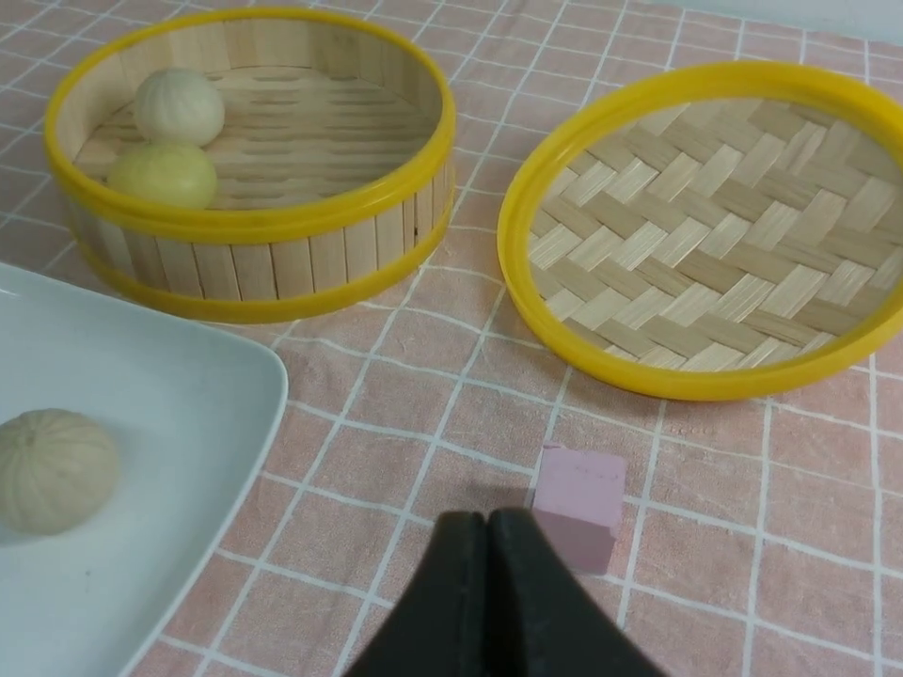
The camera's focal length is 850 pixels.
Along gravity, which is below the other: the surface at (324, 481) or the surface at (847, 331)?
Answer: The surface at (324, 481).
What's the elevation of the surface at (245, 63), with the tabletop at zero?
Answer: 1.3 inches.
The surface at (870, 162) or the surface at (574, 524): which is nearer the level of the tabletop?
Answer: The surface at (574, 524).
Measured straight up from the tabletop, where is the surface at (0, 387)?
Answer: 0.0 inches.
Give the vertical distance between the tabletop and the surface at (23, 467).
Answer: 1.5 inches.
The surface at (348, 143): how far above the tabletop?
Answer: 1.1 inches.
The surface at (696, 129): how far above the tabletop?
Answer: 1.8 inches.
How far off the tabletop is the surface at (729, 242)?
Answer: 1.0 inches.
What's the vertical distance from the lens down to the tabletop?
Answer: 12.3 inches.
